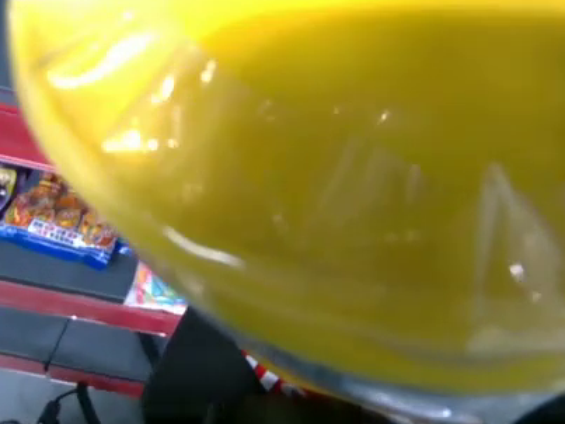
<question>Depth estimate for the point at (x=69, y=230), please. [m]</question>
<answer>0.684 metres</answer>
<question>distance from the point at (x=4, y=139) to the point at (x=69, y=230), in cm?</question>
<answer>40.1 centimetres</answer>
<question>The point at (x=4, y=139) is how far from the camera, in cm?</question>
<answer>31.0 centimetres</answer>
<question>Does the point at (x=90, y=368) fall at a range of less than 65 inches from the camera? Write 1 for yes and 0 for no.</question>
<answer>1</answer>
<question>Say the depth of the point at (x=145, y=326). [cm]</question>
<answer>69.1 centimetres</answer>
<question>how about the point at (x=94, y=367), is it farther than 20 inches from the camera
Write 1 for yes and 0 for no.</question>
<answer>1</answer>
